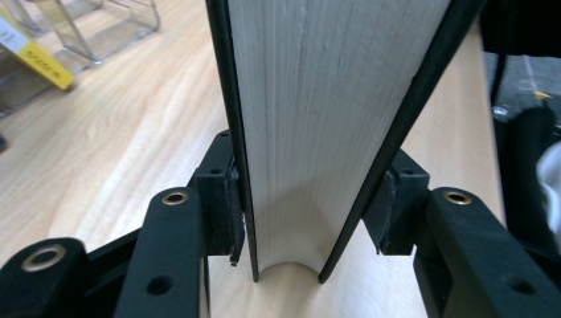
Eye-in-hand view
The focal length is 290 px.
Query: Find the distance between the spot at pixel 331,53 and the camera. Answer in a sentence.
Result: It's 0.054 meters away.
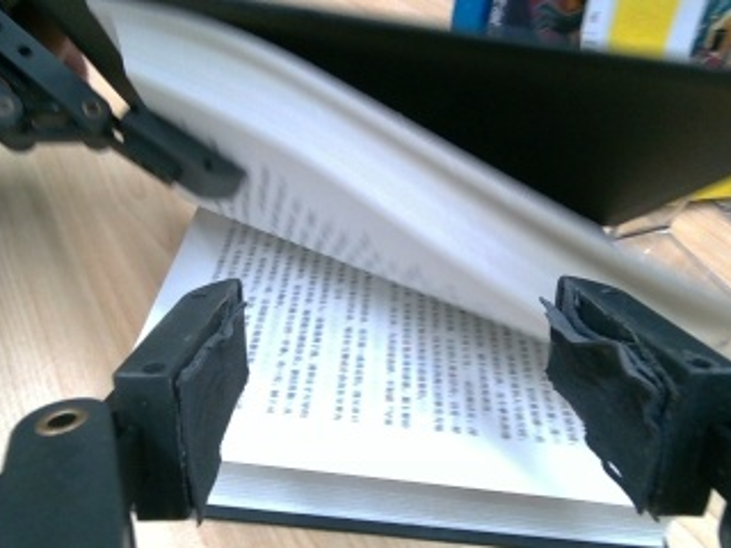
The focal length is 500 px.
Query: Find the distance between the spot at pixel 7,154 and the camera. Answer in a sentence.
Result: It's 0.300 meters away.
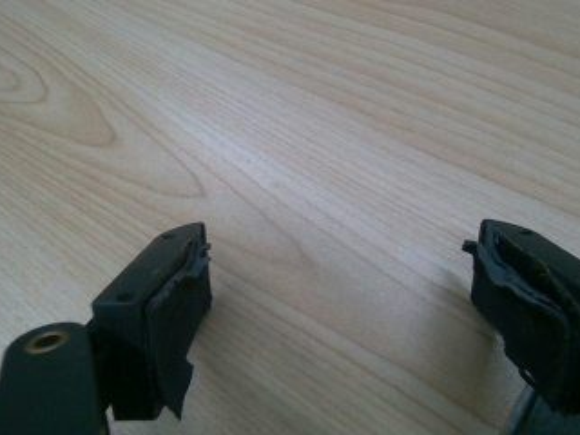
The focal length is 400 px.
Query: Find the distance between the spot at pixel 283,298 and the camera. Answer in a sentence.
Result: It's 0.106 meters away.
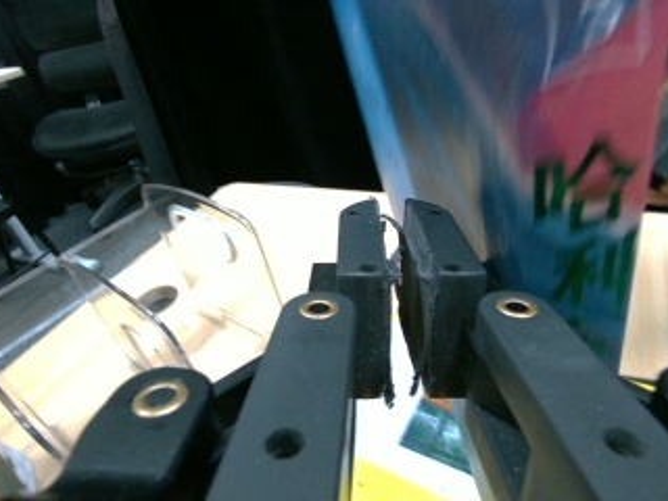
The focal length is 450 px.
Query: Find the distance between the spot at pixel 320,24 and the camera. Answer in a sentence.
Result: It's 1.230 meters away.
